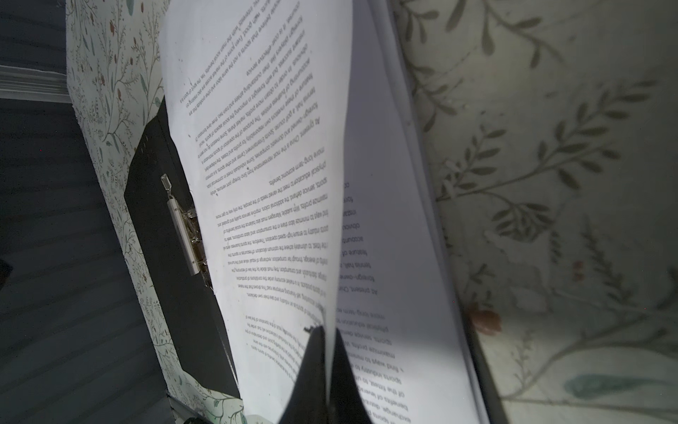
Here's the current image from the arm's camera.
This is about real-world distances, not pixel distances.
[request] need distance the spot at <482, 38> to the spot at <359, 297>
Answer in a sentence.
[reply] I get 11.4 cm.
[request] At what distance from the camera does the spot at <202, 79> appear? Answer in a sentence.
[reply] It's about 17.2 cm away.
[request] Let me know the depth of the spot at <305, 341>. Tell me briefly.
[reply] About 15.5 cm from the camera.
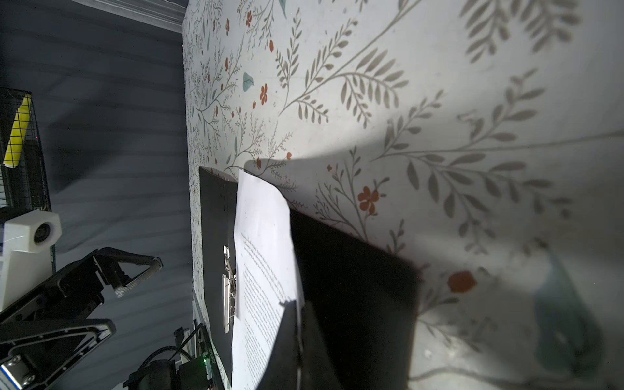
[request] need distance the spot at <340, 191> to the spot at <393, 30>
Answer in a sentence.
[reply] I get 7.4 cm.
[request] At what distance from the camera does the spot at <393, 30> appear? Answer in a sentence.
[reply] It's about 9.4 cm away.
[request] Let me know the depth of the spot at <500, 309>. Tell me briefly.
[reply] About 7.4 cm from the camera.
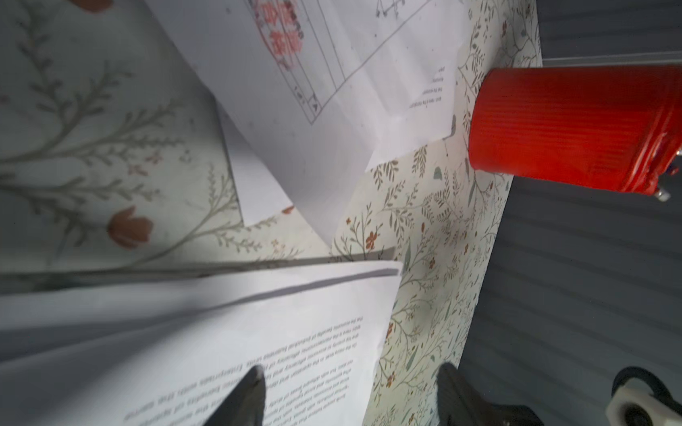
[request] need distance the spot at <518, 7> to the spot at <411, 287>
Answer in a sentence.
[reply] I get 31.9 cm.
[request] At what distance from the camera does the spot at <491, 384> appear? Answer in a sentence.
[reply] It's about 59.8 cm away.
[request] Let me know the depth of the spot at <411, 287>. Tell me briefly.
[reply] About 26.8 cm from the camera.
